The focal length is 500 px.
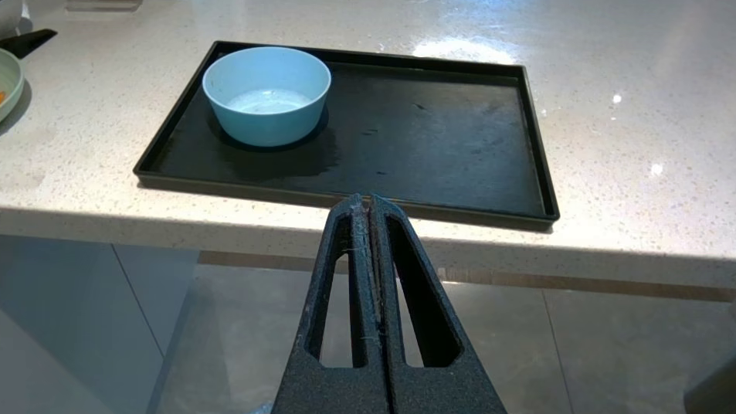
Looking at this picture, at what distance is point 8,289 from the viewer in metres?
0.56

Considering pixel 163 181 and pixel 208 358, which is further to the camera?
pixel 208 358

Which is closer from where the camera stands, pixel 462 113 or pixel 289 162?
pixel 289 162

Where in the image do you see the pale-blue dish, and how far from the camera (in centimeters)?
(266,96), 52.7 centimeters

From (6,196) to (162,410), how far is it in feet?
2.76

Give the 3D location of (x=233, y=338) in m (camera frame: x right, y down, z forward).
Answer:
(-0.342, 0.334, 1.234)

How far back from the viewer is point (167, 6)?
27.25 inches

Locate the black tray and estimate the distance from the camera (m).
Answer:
(445, 140), 0.505 m

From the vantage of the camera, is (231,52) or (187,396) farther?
(187,396)

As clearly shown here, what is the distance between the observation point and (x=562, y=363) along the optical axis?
127.1cm

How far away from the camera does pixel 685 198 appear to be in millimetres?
484

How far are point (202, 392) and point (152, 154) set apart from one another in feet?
2.83

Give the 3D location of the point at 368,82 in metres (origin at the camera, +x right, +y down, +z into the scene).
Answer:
(-0.002, -0.138, 0.574)

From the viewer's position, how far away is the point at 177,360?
1177 mm

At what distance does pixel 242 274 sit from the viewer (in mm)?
1379

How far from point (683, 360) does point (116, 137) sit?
1.41m

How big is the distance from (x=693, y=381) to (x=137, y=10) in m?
1.43

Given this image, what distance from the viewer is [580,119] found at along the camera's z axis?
56.6 centimetres

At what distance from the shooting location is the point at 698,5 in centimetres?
80.7
